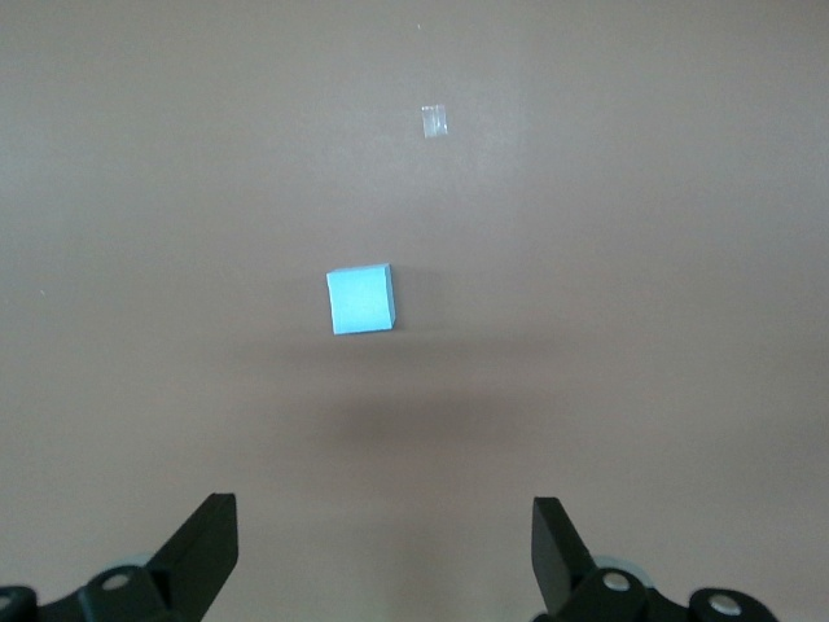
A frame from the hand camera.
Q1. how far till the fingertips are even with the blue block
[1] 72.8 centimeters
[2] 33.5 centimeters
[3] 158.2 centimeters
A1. 2

